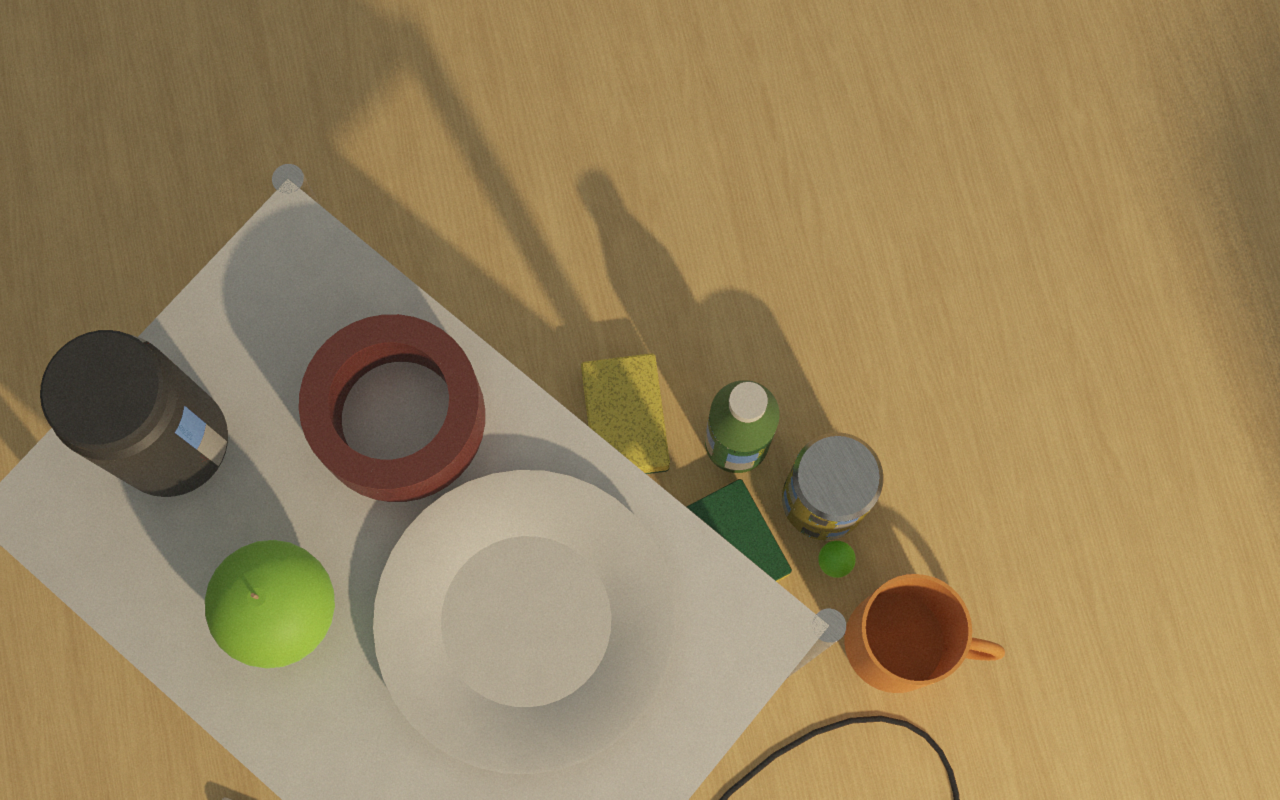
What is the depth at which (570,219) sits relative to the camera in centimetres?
147.9

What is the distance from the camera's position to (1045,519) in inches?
55.70

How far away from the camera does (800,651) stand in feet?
3.377

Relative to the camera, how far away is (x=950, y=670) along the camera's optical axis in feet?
4.177

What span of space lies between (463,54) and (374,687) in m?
0.707

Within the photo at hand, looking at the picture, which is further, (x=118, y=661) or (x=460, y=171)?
(x=460, y=171)

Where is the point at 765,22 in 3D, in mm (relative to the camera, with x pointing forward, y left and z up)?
(1525, -118, 356)

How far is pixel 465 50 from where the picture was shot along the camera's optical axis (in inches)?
59.78

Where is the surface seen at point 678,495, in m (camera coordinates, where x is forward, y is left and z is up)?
(1.420, -0.034, -0.084)

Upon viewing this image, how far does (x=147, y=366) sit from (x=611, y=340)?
0.590 meters

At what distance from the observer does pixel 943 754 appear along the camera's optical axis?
4.472ft

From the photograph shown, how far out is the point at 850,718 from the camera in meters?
1.371

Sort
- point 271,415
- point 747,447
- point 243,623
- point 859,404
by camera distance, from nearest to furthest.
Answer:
1. point 243,623
2. point 271,415
3. point 747,447
4. point 859,404

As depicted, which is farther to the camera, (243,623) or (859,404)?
(859,404)

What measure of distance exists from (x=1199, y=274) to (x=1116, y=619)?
326 mm

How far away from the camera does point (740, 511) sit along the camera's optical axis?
1.392m

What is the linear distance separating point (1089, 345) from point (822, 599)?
1.099 feet
